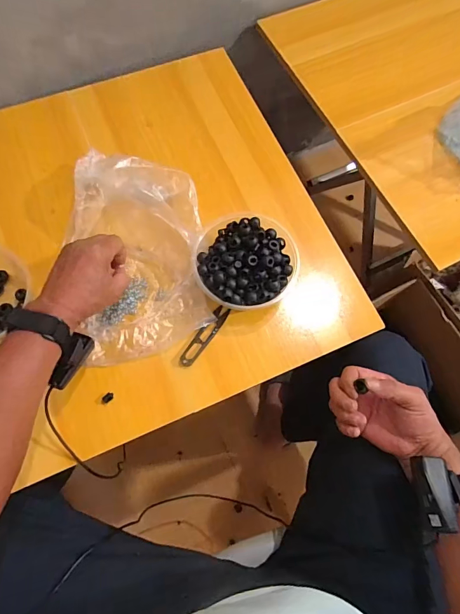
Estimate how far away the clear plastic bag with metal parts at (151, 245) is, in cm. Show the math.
Edge pixels: (93, 150), (123, 362)
Physical size ≈ 30.5 cm
Size in the image = √((123 - 93)² + (362 - 150)²) = 214 px
Focal length ≈ 380 px
Distance from the camera = focal length × physical size / size in the image = 380 × 30.5 / 214 = 54.2 cm
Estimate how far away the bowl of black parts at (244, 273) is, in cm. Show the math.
Edge pixels: (194, 262), (299, 262)
Physical size ≈ 15.0 cm
Size in the image = 299 - 194 = 105 px
Distance from the camera = focal length × physical size / size in the image = 380 × 15.0 / 105 = 54.3 cm
